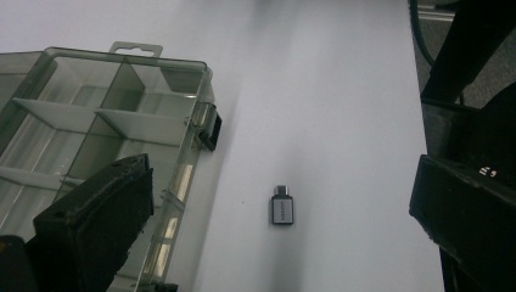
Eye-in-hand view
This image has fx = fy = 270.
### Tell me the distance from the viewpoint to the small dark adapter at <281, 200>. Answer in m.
0.181 meters

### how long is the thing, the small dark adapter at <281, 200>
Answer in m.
0.027 meters

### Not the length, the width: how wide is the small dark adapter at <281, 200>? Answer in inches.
0.6 inches

